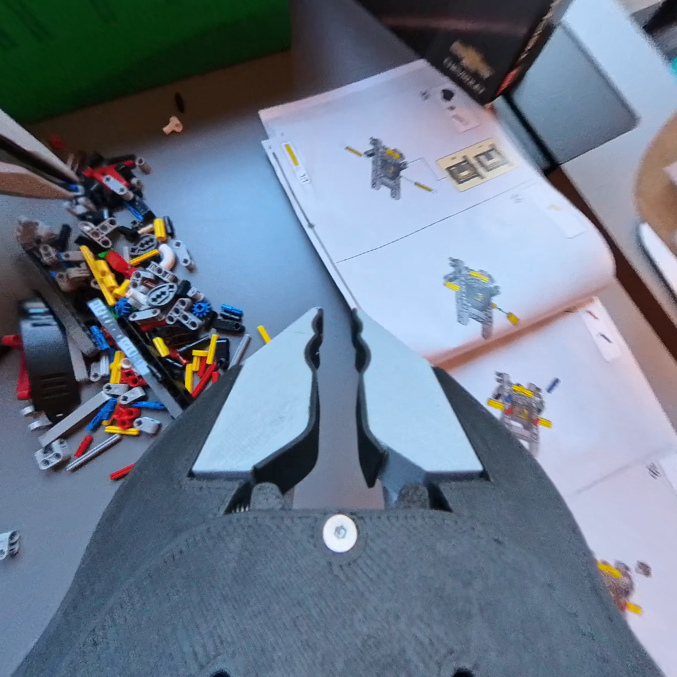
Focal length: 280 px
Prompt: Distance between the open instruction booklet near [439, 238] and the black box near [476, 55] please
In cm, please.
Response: Straight line: 16.2 cm.

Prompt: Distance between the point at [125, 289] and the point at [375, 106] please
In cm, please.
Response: Straight line: 26.6 cm.

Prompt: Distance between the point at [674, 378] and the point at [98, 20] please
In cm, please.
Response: Straight line: 51.1 cm.

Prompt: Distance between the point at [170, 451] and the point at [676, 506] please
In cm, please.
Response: Straight line: 33.1 cm.

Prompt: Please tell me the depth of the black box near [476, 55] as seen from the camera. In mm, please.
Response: Around 235 mm.

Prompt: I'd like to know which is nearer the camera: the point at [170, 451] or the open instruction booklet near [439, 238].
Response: It's the point at [170, 451].

